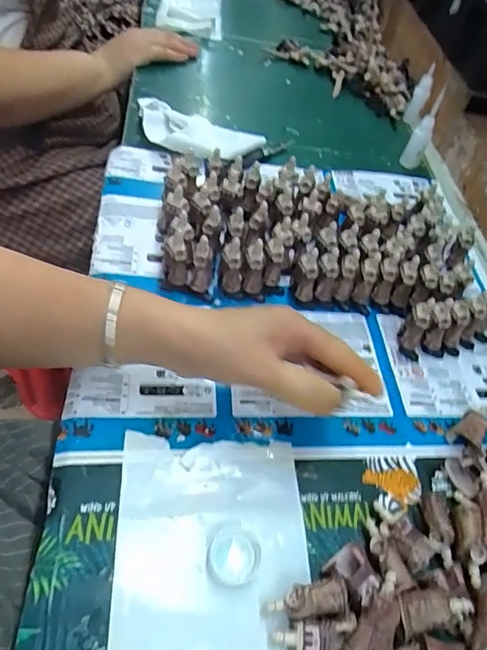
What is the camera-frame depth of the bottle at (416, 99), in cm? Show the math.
Edges: (435, 63), (406, 124)
Physical size parallel to the image plane ≈ 9.9 cm
Size in pixels = √((435 - 406)² + (124 - 63)²) = 68 px
Focal length ≈ 490 px
Depth = focal length · physical size / size in pixels = 490 · 9.9 / 68 = 71.3 cm
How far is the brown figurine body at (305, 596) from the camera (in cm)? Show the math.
Edges: (263, 607), (348, 596)
Physical size parallel to the image plane ≈ 5.1 cm
Size in pixels = √((348 - 263)² + (607 - 596)²) = 86 px
Depth = focal length · physical size / size in pixels = 490 · 5.1 / 86 = 29.1 cm
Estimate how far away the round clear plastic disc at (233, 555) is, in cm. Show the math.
Edges: (233, 524), (233, 587)
Physical size parallel to the image plane ≈ 3.9 cm
Size in pixels = 587 - 524 = 63 px
Depth = focal length · physical size / size in pixels = 490 · 3.9 / 63 = 30.3 cm
